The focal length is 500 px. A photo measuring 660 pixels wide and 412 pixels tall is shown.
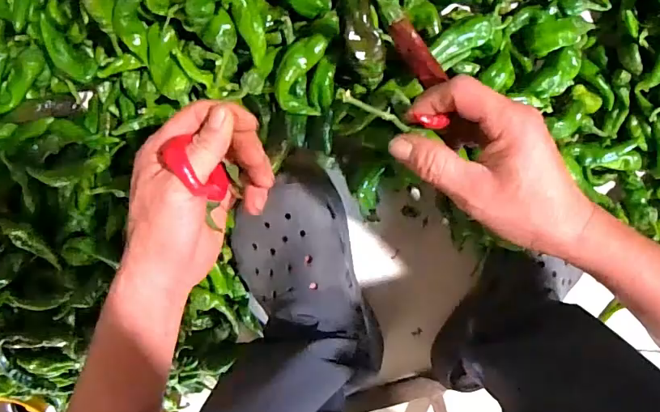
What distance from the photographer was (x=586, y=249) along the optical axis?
0.273 meters

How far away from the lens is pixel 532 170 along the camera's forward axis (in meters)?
0.266

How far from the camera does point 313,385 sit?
1.095 feet

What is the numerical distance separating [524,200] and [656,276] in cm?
10.4

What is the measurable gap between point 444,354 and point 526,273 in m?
0.143

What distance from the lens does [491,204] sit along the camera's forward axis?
0.275 meters

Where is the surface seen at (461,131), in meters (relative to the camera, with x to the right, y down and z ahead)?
(0.092, -0.054, 0.342)

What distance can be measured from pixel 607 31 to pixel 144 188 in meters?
0.422

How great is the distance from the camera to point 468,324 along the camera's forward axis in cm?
51.3

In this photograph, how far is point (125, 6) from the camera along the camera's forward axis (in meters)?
0.329

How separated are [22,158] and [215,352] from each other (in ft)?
0.988

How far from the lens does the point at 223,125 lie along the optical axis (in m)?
0.301

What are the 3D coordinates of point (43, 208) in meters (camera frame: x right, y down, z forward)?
(-0.283, -0.007, 0.432)

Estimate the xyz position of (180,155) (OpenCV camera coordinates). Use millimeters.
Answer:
(-89, -32, 287)

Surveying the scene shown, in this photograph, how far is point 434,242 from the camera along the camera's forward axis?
520 millimetres

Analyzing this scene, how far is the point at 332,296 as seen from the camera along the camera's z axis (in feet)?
1.531

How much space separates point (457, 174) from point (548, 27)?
193mm

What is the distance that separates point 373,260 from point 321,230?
0.287ft
